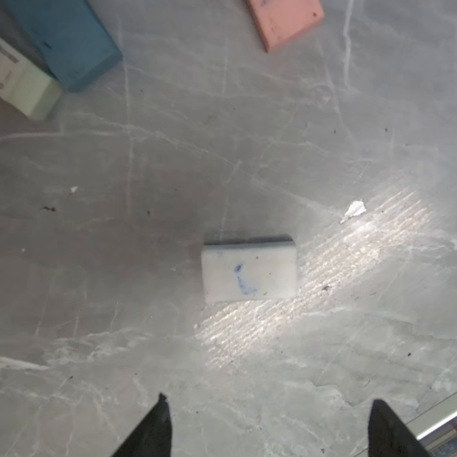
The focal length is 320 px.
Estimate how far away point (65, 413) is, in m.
0.165
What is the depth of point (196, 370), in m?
0.166
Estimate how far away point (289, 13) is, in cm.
12.1
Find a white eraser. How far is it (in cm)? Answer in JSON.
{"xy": [246, 272], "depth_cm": 14.5}
